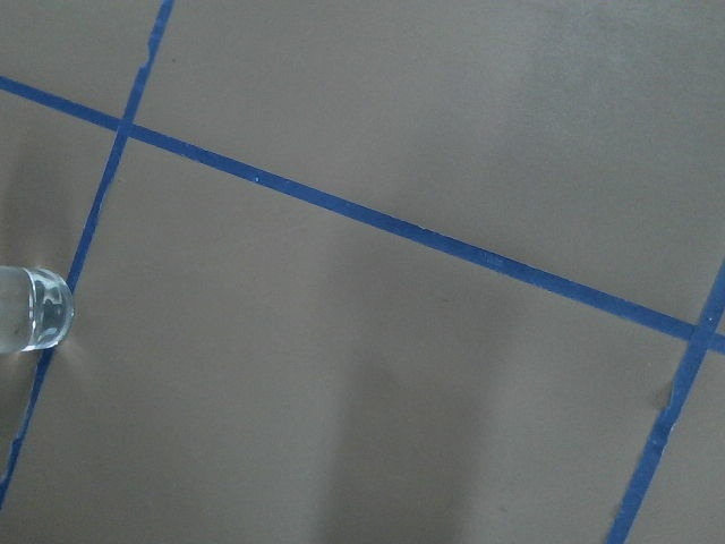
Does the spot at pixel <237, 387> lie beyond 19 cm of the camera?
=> yes
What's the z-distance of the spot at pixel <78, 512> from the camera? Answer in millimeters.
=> 385 mm or so.
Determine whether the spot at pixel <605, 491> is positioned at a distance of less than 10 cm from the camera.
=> no
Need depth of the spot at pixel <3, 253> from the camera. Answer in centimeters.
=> It's 40.5 cm away.
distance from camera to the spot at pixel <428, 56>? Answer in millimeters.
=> I'd say 333 mm.
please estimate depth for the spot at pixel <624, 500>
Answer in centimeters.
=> Around 30.2 cm.
